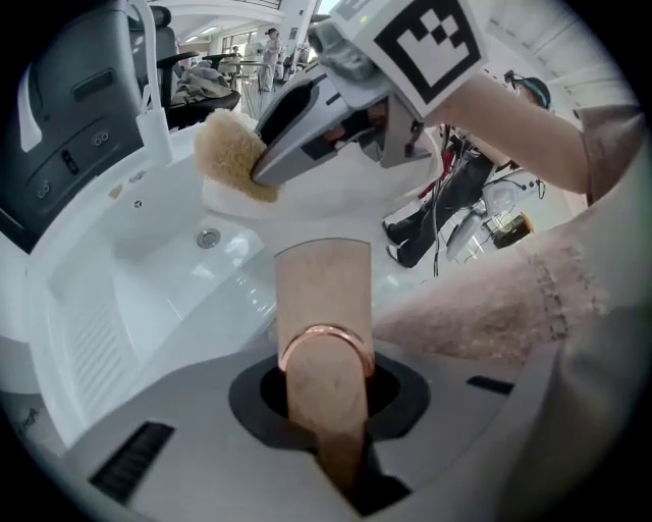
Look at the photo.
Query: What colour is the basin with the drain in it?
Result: White
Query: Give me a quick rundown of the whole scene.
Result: A gripper is holding a soft, fuzzy scrubber over a glossy basin with a drain. A bare arm reaches in from the right, next to some lacy fabric. Behind that is a bright room with office chairs and a few people in the background.
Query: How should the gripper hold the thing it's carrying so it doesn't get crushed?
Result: Use a light, steady grip, since it looks soft and would squash under too much force.
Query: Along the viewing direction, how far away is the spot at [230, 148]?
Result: The spot at [230, 148] sits about 8.6 cm away.
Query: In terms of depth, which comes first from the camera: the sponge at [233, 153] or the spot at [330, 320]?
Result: The spot at [330, 320] is in front.
